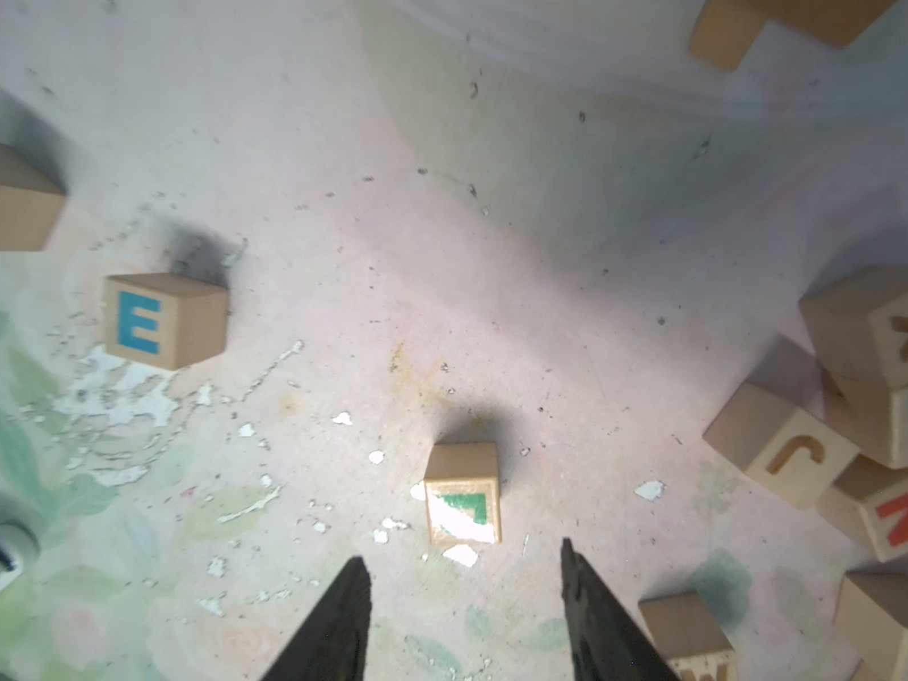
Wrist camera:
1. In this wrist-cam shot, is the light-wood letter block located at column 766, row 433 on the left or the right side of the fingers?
Should be right.
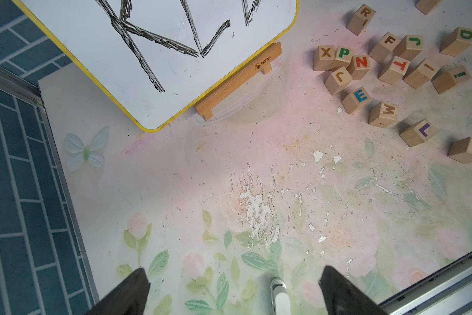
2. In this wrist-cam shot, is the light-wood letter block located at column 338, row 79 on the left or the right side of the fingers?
Should be right.
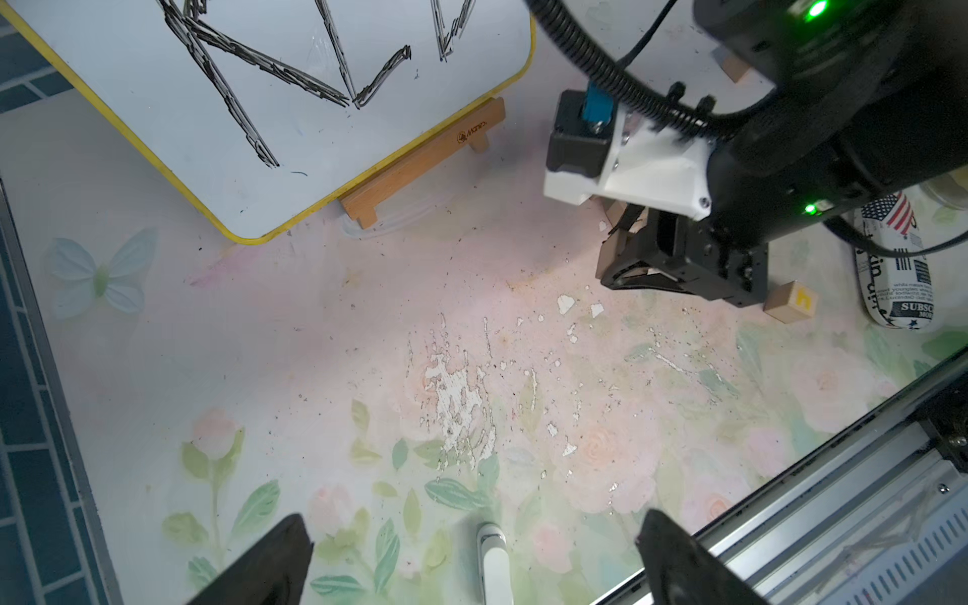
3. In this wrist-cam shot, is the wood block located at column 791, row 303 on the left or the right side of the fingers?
Should be right.
